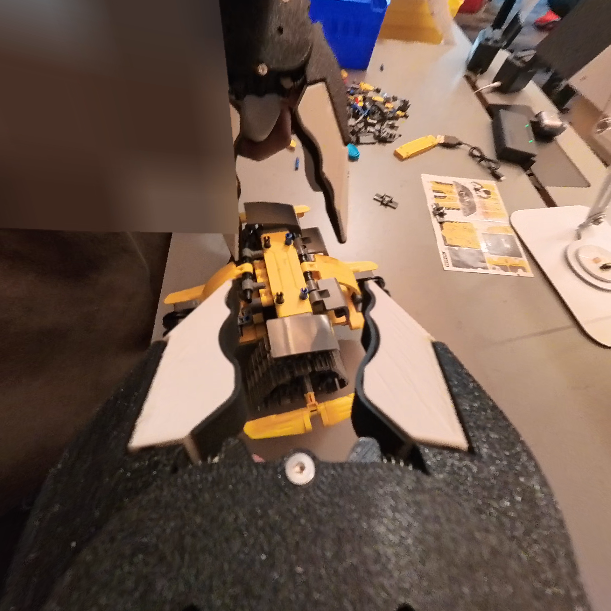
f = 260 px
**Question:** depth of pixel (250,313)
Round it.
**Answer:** 18 centimeters

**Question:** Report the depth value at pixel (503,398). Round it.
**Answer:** 28 centimeters

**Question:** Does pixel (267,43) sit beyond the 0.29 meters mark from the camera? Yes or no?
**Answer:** no

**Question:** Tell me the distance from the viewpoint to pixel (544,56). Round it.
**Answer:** 33 centimeters

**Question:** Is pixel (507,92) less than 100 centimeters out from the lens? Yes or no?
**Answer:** yes

